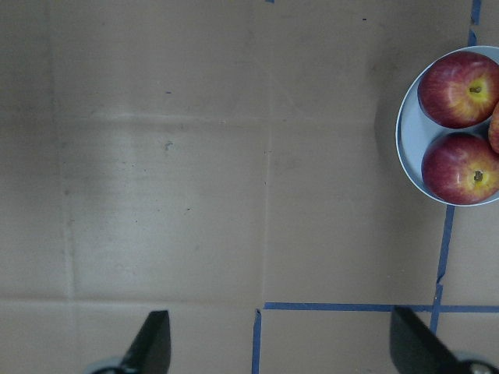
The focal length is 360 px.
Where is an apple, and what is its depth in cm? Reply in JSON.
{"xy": [458, 89], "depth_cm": 35.7}
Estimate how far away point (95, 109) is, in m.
0.424
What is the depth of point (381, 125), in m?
0.432
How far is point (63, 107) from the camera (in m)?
0.424
